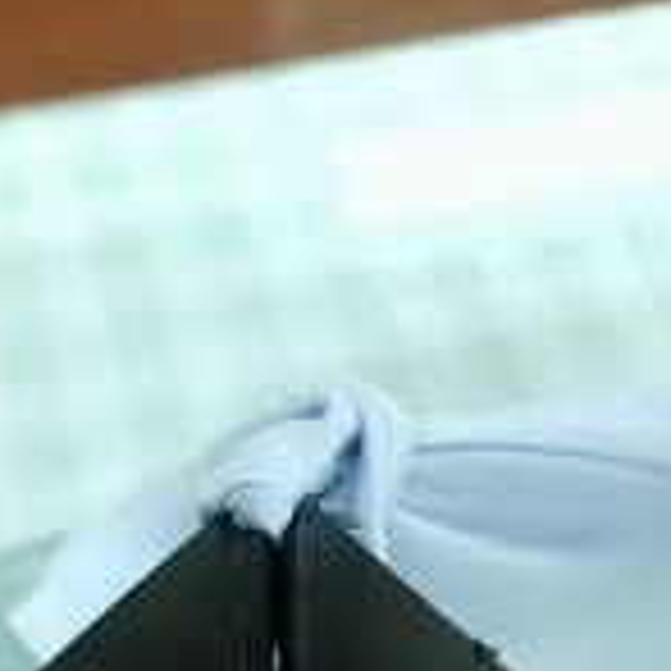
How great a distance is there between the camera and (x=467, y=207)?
2.790 feet

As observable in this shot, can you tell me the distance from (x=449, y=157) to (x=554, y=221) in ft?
0.321

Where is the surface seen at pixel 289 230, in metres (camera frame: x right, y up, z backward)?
(-0.034, 0.079, -0.824)

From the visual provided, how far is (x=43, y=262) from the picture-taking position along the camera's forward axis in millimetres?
788

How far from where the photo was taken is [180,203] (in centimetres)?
82.9

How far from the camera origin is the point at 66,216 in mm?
812

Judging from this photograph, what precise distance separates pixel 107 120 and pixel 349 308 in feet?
0.834

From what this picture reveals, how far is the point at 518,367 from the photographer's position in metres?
0.775

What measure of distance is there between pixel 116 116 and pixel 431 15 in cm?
29.1

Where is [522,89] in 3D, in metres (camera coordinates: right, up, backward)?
(0.155, 0.205, -0.922)

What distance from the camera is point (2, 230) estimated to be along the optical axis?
0.799 meters

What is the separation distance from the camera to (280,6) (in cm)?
95.1

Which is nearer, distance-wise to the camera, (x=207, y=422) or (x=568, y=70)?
(x=207, y=422)

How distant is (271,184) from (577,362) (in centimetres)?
26.6

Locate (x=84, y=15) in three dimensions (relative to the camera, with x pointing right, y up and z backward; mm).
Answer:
(-212, 270, -924)

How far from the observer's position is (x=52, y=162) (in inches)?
33.01

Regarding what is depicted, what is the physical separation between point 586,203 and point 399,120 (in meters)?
0.162

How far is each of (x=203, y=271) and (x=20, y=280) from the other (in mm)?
131

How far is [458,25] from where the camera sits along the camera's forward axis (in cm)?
95.7
